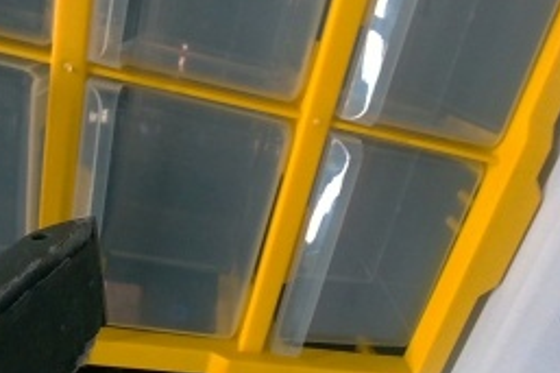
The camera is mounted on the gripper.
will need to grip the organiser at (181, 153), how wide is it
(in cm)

7.9 centimeters

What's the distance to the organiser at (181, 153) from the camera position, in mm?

196 millimeters

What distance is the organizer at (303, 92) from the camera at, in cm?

19.2 centimeters

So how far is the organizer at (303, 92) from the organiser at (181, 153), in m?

0.056 meters

